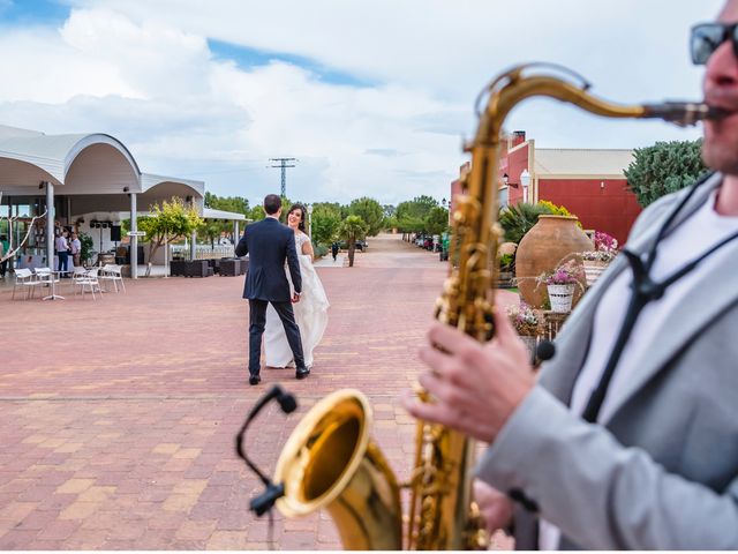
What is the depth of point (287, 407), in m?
1.345
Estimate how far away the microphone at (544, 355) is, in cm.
141.2
